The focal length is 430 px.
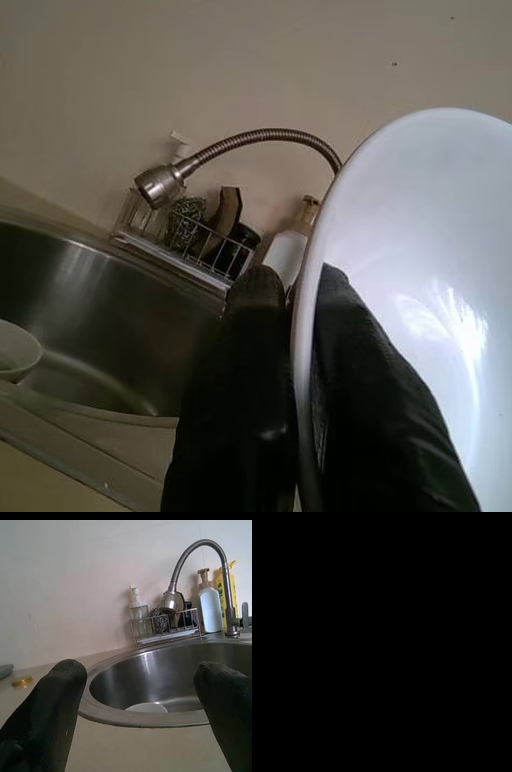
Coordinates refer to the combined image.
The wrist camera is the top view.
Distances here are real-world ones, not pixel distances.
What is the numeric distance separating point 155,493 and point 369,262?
155mm

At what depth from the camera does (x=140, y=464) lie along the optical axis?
8.62 inches

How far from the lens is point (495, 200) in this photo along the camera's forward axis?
137mm

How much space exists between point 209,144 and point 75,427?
0.512 meters

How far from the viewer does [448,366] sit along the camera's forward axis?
146mm

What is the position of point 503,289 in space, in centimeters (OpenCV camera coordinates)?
(8.5, 1.2, 15.0)

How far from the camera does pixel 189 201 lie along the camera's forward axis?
0.612 metres

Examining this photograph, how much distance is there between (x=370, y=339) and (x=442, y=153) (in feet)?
0.256

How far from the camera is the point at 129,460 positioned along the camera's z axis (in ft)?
0.714

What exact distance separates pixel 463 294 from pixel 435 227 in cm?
2.8

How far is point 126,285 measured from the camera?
0.588 metres

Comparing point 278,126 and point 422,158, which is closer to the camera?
point 422,158

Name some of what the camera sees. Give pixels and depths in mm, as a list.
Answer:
- bowl (452, 309): 149 mm

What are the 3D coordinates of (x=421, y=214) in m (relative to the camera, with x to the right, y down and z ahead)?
(0.051, -0.013, 0.134)

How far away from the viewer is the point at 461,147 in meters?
0.121

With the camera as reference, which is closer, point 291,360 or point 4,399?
point 291,360

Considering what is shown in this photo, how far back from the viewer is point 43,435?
204 millimetres

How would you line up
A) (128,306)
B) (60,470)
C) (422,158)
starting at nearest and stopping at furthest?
(422,158) → (60,470) → (128,306)
